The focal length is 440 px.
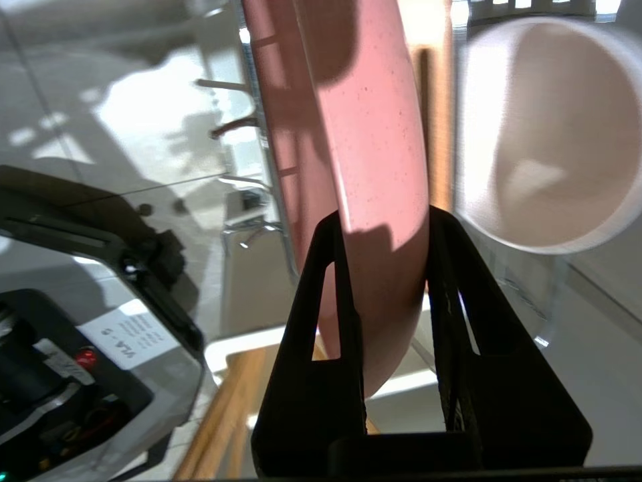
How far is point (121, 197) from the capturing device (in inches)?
31.47

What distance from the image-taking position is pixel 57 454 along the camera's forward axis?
0.768 meters

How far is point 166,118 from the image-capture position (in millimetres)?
753

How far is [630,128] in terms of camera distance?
0.613 ft

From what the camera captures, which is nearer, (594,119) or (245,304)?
(594,119)

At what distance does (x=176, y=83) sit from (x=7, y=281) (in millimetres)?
383

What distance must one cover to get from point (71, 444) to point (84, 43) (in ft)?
2.155

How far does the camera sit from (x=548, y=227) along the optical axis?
21.7 cm

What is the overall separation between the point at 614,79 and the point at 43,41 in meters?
0.765

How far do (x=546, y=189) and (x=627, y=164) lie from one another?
0.043 metres

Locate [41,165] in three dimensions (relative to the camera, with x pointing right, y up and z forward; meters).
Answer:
(-0.464, 0.126, 0.756)

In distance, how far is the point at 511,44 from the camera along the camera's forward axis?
20.3 centimetres

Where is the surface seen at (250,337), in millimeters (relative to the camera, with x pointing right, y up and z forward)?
(-40, -54, 249)

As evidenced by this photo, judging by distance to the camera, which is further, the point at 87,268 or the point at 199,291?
the point at 199,291

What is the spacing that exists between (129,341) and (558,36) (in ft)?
2.088

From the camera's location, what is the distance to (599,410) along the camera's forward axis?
46.1 cm

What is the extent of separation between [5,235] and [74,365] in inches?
8.41

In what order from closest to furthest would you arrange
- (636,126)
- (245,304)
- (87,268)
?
(636,126) → (245,304) → (87,268)

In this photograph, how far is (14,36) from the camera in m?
0.668

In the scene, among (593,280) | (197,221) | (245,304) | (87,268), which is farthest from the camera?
(197,221)

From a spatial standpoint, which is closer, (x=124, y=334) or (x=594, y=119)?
(x=594, y=119)

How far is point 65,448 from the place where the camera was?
0.766m

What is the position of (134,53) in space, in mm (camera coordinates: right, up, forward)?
(-291, 292, 703)
